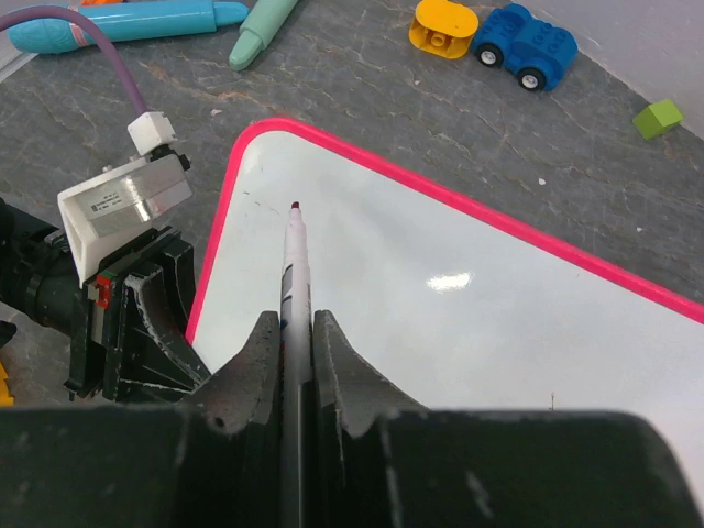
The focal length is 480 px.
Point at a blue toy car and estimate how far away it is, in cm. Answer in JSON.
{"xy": [528, 46], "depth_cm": 45.4}
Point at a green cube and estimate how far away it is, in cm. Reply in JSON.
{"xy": [661, 116], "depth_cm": 44.5}
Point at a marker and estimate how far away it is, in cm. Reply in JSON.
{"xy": [295, 277], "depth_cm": 15.1}
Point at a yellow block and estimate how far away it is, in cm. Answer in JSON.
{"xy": [444, 26], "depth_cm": 46.5}
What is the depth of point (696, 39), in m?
0.41
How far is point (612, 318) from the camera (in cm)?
19.5
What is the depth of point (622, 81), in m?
0.48
